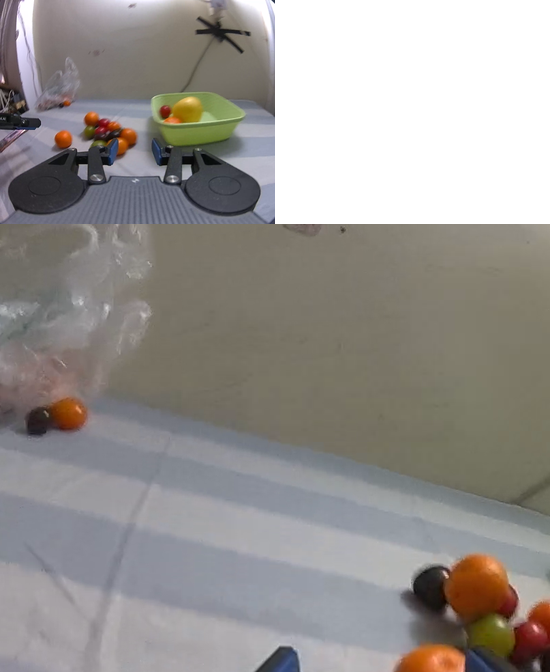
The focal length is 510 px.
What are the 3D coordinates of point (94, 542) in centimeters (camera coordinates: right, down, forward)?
(-10.2, 4.8, 26.9)

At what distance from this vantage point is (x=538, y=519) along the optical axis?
48.8cm

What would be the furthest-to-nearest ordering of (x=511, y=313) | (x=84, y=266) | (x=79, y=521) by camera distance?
(x=511, y=313) > (x=84, y=266) > (x=79, y=521)

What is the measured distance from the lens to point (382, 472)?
0.496m

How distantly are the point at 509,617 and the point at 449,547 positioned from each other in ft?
0.340

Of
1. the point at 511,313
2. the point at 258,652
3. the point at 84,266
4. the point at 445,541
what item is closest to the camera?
the point at 258,652

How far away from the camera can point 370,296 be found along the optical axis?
46.9 centimetres

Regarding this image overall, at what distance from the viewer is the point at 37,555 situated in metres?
0.245

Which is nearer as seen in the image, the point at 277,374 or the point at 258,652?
the point at 258,652

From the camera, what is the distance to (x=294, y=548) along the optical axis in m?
0.312

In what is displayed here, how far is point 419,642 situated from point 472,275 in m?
0.363

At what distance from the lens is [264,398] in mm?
508

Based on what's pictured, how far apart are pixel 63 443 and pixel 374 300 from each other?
30.4 cm

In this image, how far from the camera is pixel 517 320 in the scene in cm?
46.4

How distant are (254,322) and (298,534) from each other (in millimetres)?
236

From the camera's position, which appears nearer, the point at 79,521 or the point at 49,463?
the point at 79,521

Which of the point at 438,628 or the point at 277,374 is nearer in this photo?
the point at 438,628

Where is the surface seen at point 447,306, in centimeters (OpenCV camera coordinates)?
(16.0, -14.3, 46.6)

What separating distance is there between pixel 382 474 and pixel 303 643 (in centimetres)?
28.4

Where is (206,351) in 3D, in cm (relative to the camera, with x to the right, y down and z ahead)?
(-7.0, -9.5, 49.4)

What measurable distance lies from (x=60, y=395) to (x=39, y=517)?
159 millimetres

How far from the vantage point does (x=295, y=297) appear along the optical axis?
1.553 feet

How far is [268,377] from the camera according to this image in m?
0.501
